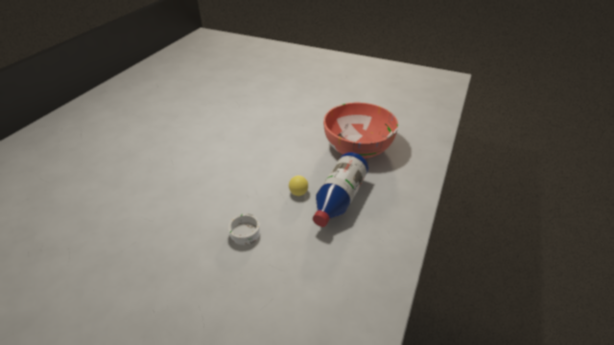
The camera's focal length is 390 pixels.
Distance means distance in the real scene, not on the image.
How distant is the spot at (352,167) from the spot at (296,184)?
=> 4.7 inches
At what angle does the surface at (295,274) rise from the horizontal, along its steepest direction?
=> 0°
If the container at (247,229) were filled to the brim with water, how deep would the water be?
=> 0.7 inches
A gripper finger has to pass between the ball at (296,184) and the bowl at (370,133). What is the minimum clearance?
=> 4.5 inches
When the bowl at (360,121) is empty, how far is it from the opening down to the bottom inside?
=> 2.8 inches
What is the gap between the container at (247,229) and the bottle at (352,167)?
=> 3.9 inches
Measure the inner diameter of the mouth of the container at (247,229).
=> 2.0 inches
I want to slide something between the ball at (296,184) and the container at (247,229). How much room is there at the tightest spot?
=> 4.0 inches
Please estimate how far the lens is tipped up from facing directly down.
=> 49°
